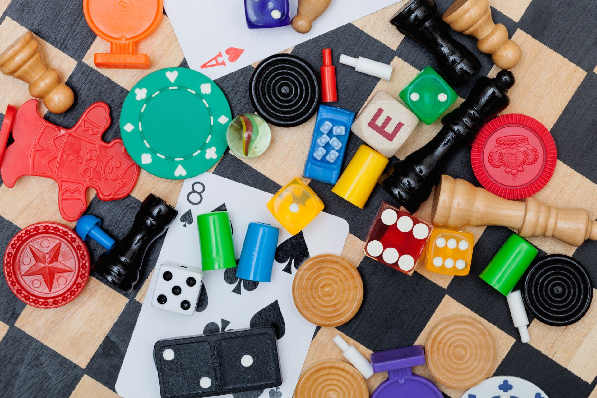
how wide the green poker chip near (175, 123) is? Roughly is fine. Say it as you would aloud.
four centimetres
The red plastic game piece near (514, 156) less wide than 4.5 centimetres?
yes
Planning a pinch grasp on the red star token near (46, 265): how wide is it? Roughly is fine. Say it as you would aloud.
three centimetres
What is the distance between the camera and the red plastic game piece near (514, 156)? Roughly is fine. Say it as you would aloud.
nineteen centimetres
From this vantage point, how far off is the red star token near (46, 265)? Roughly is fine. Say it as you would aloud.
twenty centimetres
